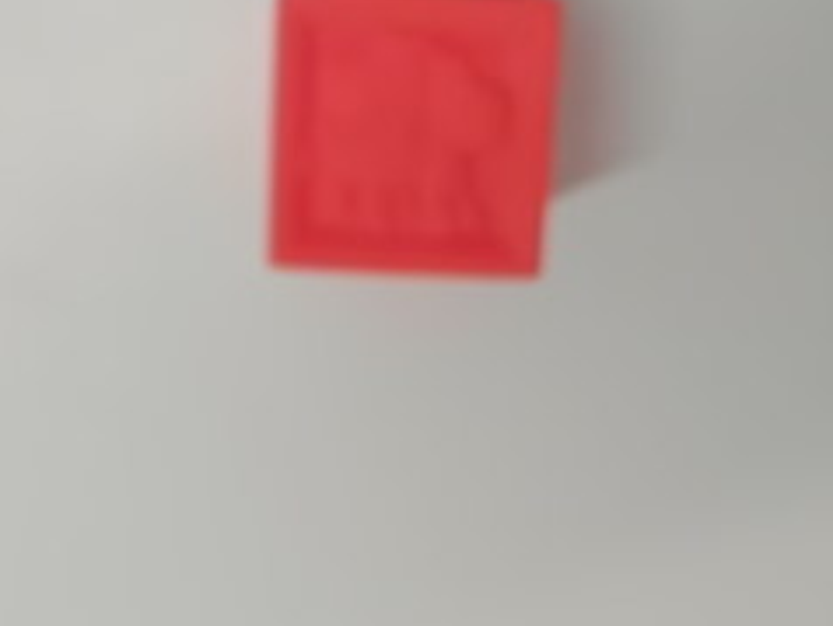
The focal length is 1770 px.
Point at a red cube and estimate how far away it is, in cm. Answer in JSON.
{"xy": [414, 68], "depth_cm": 33.6}
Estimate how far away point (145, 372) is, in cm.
40.7
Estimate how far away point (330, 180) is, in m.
0.341
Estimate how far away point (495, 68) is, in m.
0.336
